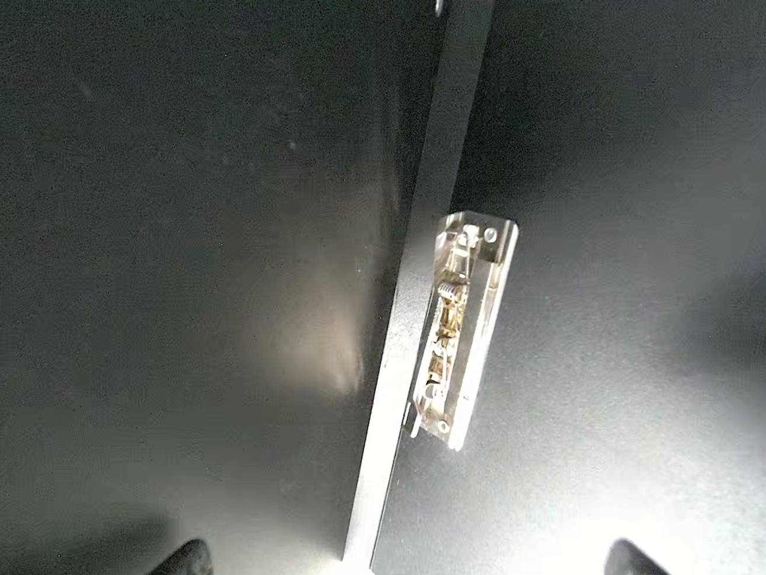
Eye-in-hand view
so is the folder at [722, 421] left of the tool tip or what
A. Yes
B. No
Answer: B
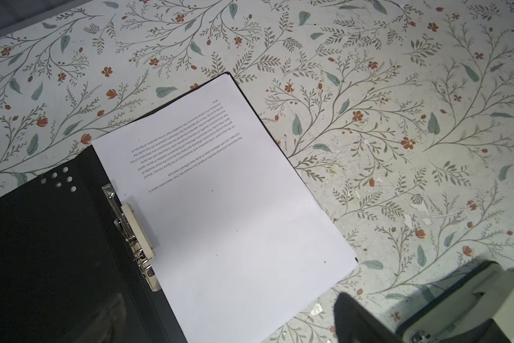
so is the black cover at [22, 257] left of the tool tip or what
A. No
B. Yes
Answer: B
